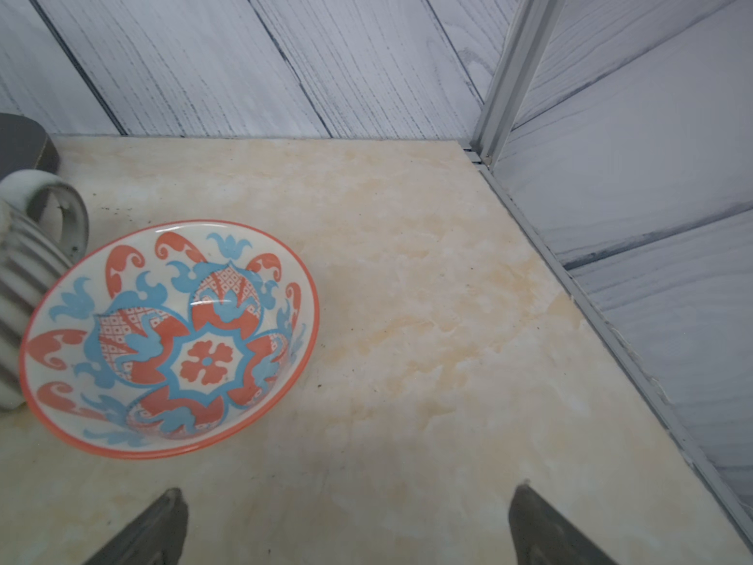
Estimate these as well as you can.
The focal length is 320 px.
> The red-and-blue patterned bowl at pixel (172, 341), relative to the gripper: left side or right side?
Left
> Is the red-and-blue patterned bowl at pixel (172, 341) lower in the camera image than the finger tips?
No
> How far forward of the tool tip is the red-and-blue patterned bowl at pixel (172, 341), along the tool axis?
0.084 meters
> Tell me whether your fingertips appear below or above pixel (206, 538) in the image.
Above
